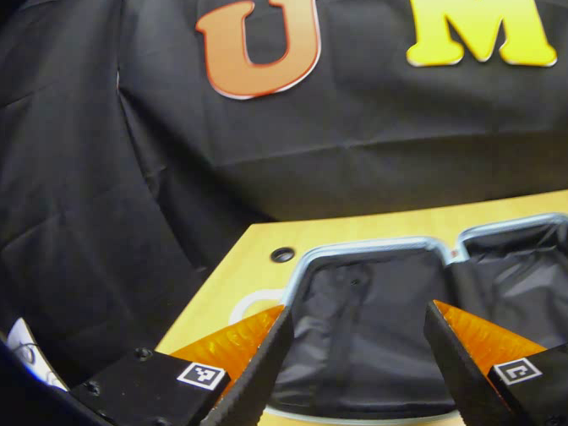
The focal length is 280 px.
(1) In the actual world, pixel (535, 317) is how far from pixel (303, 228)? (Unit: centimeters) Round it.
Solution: 48 centimetres
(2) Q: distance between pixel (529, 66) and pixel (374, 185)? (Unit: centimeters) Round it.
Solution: 44 centimetres
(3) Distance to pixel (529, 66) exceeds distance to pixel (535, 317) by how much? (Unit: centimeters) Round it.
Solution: 8 centimetres
